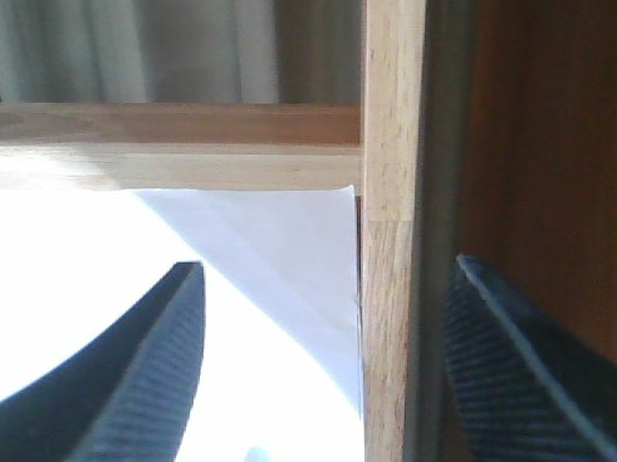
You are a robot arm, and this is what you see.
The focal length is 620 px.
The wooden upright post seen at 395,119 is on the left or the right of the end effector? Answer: Right
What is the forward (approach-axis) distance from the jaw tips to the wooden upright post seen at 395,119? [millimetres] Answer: About 69 millimetres
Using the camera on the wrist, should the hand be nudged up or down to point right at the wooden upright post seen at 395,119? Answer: Up
